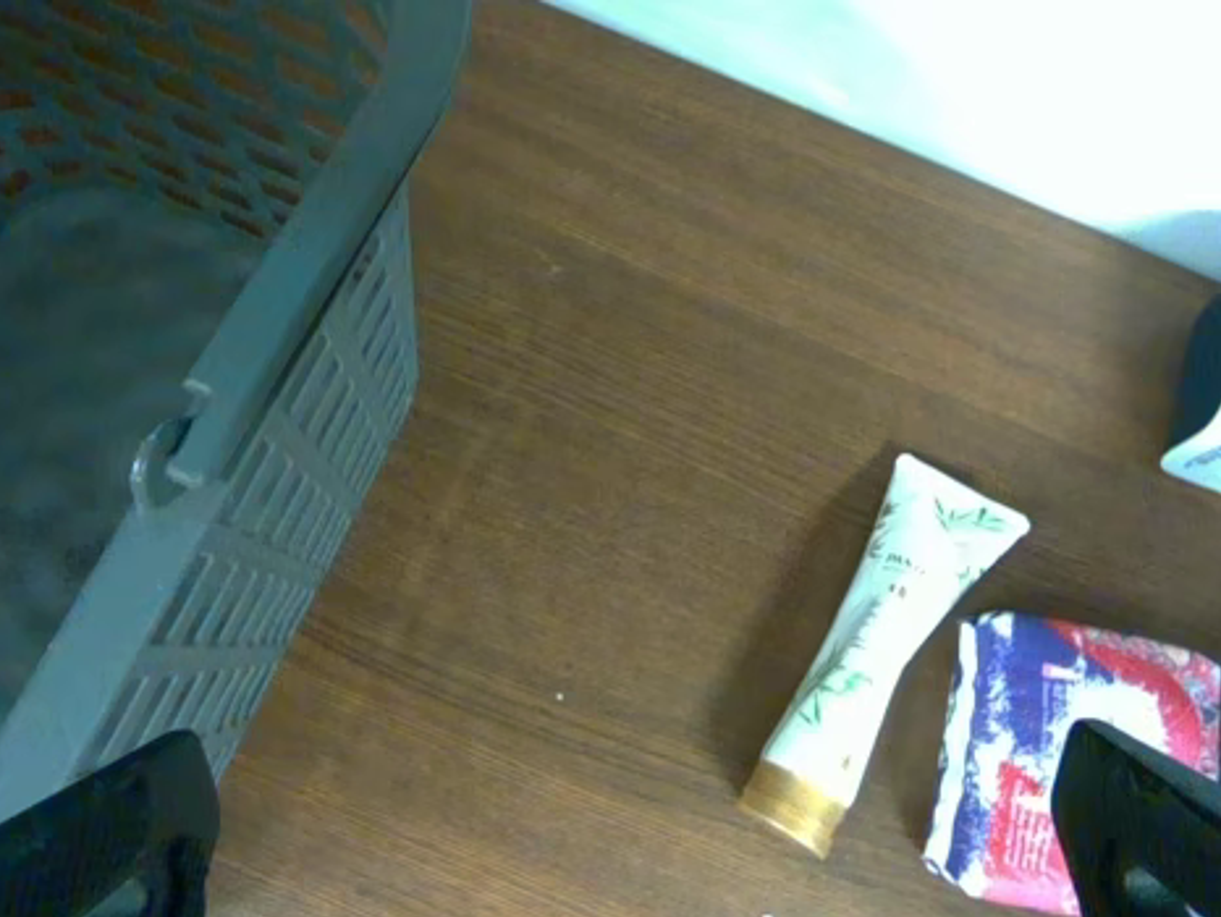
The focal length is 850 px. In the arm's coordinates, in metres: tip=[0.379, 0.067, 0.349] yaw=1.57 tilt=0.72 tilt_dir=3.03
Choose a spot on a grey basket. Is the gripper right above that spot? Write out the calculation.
Grey basket: pixel (111, 355)
Spot straight below the gripper: (564, 719)
Error right in the image ~ -0.233 m
Error up in the image ~ 0.174 m
Image right, in the arm's axes = (cos(yaw), sin(yaw)) = (cos(1.57), sin(1.57)) = (0.001, 1.000)
Image up, in the arm's axes = (-sin(yaw), cos(yaw)) = (-1.000, 0.001)
Move = error right * image right + error up * image up = -0.233 * (0.001, 1.000) + 0.174 * (-1.000, 0.001) = (-0.174, -0.233) m
Target = tip + move = (0.379, 0.067) + (-0.174, -0.233) = (0.205, -0.166) m
Length of the move = sqrt((-0.174)**2 + (-0.233)**2) = 0.291 m
Lined up (within 0.02 m)? 0.291 >= 0.02, so no
